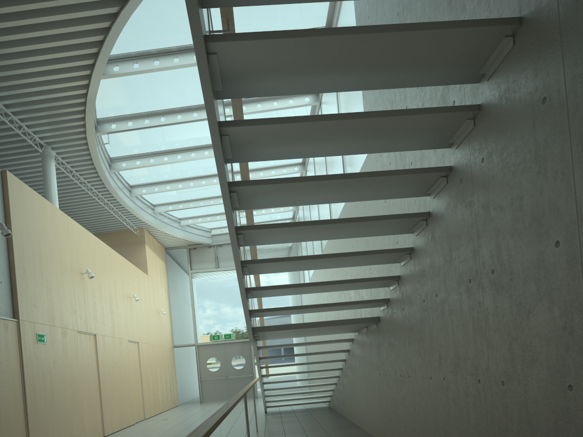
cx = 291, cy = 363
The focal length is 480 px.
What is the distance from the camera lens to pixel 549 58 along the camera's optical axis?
2129 mm

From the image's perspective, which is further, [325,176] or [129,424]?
[129,424]

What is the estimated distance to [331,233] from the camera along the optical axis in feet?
13.1

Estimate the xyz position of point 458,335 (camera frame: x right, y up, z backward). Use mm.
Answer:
(1179, 196, -3414)

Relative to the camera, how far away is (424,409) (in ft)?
14.2

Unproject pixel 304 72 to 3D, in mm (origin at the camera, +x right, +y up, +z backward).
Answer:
(67, 1531, -2546)

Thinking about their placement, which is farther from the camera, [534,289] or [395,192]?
[395,192]

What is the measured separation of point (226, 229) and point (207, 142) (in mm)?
7033

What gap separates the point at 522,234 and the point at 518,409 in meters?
0.94

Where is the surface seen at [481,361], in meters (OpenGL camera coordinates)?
(1.21, 0.01, -3.08)

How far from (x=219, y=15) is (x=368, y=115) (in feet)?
17.4

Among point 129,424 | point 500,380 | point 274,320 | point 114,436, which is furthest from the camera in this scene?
point 274,320

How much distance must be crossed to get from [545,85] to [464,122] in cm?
78

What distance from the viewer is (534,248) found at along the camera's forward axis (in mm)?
2375

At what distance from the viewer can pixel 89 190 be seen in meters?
10.8

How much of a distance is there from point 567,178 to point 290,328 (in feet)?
12.5

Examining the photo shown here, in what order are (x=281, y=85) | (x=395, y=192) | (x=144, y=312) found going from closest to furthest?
(x=281, y=85) < (x=395, y=192) < (x=144, y=312)

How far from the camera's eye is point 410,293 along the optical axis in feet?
14.6

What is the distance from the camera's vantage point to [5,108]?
711cm

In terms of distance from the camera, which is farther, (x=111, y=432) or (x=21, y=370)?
(x=111, y=432)

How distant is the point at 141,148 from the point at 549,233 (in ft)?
32.4

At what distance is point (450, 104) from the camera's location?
3.21 m

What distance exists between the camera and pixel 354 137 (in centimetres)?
300
